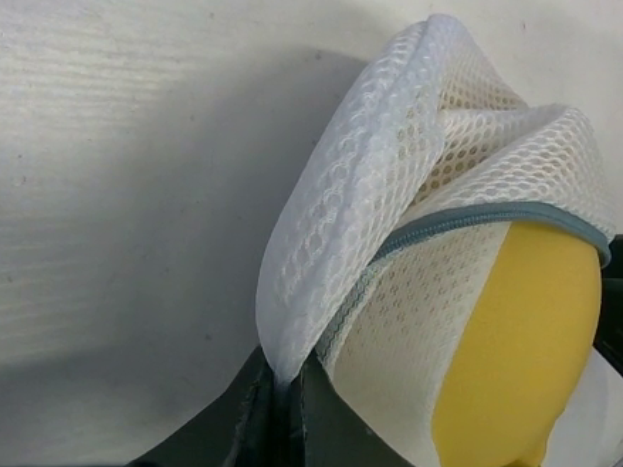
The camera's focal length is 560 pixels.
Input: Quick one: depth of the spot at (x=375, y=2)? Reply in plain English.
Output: That's 21.4 cm.
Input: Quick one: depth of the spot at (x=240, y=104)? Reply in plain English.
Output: That's 18.1 cm.
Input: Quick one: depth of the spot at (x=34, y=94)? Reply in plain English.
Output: That's 14.1 cm.
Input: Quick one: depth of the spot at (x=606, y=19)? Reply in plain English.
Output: That's 34.6 cm.
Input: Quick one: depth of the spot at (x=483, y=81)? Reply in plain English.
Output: That's 19.0 cm.
